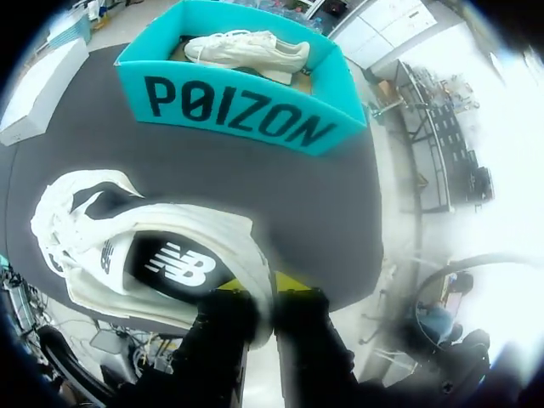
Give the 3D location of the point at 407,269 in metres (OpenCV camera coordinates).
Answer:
(1.995, 0.884, 1.830)

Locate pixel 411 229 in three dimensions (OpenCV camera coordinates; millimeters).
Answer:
(2103, 328, 1944)

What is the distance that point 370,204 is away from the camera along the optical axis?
1.513 feet

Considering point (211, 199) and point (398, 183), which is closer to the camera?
point (211, 199)

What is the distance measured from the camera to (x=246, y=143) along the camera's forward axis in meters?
0.336

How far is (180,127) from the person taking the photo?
0.949ft

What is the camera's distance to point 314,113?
0.241m

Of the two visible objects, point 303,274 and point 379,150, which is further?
point 379,150

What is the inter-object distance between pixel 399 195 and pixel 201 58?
2466 millimetres

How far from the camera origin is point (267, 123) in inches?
11.13

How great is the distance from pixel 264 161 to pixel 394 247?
215.0 cm

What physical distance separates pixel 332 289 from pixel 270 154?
34.5 centimetres

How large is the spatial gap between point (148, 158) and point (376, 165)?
61.7cm

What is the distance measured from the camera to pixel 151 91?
18.4 centimetres

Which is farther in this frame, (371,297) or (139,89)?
(371,297)

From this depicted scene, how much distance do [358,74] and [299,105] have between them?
2918 millimetres

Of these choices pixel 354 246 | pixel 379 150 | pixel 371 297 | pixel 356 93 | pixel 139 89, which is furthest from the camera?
pixel 379 150

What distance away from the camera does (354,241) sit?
422 mm

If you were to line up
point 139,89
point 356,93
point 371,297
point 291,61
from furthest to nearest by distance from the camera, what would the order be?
point 371,297 > point 291,61 > point 356,93 > point 139,89

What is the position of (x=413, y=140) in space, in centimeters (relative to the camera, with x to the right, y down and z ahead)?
(238.2, -106.1, 202.0)

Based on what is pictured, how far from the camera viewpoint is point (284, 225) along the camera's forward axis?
1.143 ft

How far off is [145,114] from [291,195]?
32.8 cm

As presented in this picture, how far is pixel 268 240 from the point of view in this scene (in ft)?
1.094
